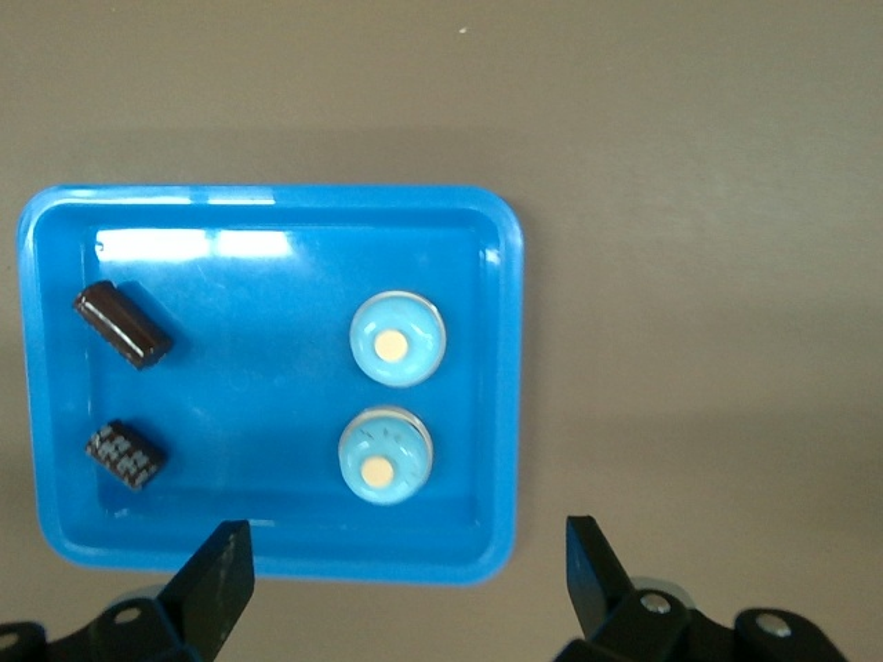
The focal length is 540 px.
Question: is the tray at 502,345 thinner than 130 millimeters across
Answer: No

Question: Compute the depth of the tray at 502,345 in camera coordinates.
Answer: 339 millimeters

